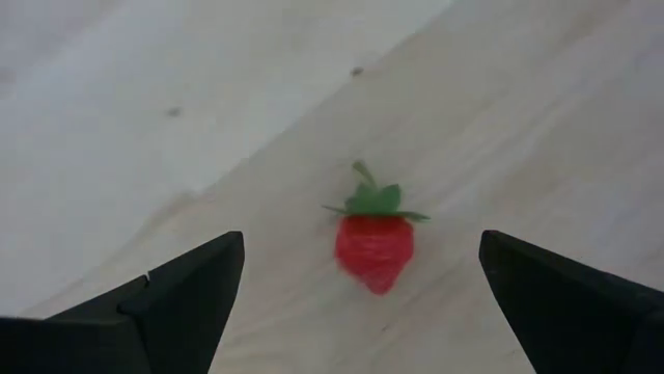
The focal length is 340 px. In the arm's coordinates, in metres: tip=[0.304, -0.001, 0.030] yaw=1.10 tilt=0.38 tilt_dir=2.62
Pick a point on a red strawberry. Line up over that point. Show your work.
Red strawberry: at (376, 255)
Going straight down, the gripper lands at: (362, 243)
Offset right in the picture ~ 0.005 m
Offset up in the picture ~ -0.003 m
Picture right, in the arm's axes = (cos(yaw), sin(yaw)) = (cos(1.10), sin(1.10)) = (0.454, 0.891)
Picture up, in the arm's axes = (-sin(yaw), cos(yaw)) = (-0.891, 0.454)
Move = offset right * picture right + offset up * picture up = 0.005 * (0.454, 0.891) + (-0.003) * (-0.891, 0.454) = (0.005, 0.003) m
New position = tip + move = (0.304, -0.001) + (0.005, 0.003) = (0.309, 0.002) m
Length of the move = sqrt(0.005**2 + 0.003**2) = 0.006 m
Lined up to begin with (within 0.02 m)? 0.006 < 0.02, so yes
